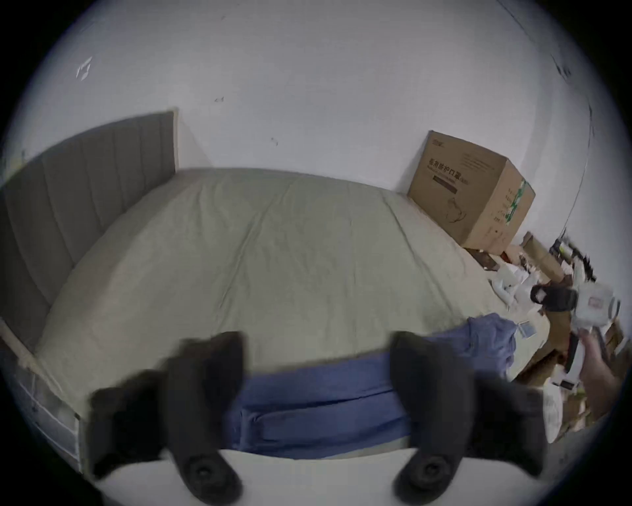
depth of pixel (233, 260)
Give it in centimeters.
38.7 centimeters
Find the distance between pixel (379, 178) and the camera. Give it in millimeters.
1092 millimeters
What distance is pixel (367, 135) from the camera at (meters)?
0.907 meters
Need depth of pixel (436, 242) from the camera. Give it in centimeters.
67.3 centimeters
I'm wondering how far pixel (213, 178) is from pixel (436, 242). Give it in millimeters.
1026 millimeters
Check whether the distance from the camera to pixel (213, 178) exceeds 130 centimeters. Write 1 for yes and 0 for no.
0
